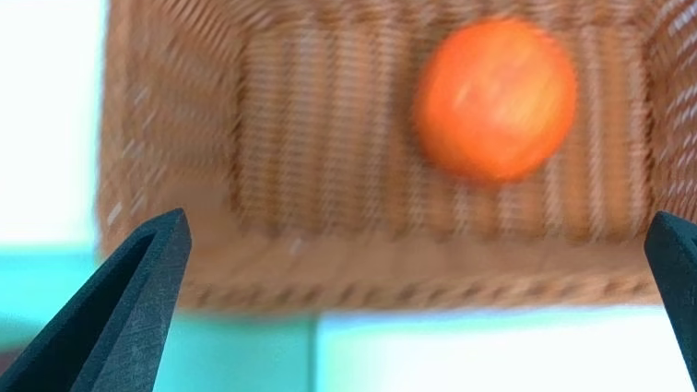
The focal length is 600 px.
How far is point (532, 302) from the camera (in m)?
0.235
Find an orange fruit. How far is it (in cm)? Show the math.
Pixel: (496, 89)
Edge pixels: (476, 180), (516, 19)
Span in pixels = √((516 − 476)² + (180 − 19)²) = 166 px
Real span ≈ 7.7 cm
Depth = focal length × real span / span in pixels = 600 × 7.7 / 166 = 27.8 cm
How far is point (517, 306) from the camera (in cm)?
23.3
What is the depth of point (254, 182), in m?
0.329
